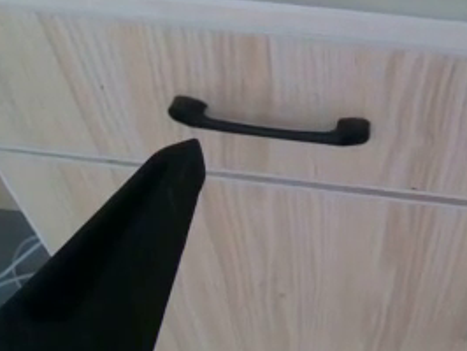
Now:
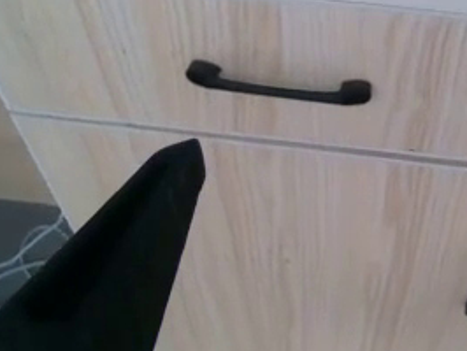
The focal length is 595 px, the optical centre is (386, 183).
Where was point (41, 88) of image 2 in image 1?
[14, 123]
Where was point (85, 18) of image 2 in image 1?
[57, 52]
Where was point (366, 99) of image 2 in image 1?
[363, 139]
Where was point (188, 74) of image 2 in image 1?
[171, 112]
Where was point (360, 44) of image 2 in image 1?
[357, 82]
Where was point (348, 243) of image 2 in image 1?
[346, 278]
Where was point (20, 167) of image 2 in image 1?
hidden
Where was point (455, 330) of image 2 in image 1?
out of view
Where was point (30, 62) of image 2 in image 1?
[1, 96]
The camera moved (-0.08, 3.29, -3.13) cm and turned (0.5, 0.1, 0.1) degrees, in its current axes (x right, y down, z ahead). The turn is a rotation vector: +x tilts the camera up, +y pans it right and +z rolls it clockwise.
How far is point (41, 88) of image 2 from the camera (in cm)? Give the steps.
In image 1: (14, 123)
Lens distortion: small
Corrected for the turn = (14, 123) rotated by (-0.5, -0.1, -0.1) degrees = (13, 129)
Disparity in y = 129 - 88 = 41 px
Pixels from centre = 129 - 183 = -54 px
Depth = (focal length × move down - pixels from centre × move ahead) / disparity = (595 × 3.29 - (-54) × (-3.13)) / 41 = (1957.55 - 169.02) / 41 = 1788.53 / 41 = 43.6 cm
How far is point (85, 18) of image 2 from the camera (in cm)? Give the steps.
In image 1: (57, 52)
Lens distortion: small
Corrected for the turn = (57, 52) rotated by (-0.5, -0.1, -0.1) degrees = (56, 58)
Disparity in y = 58 - 18 = 40 px
Pixels from centre = 58 - 183 = -125 px
Depth = (focal length × move down - pixels from centre × move ahead) / disparity = (595 × 3.29 - (-125) × (-3.13)) / 40 = (1957.55 - 391.25) / 40 = 1566.3 / 40 = 39.2 cm
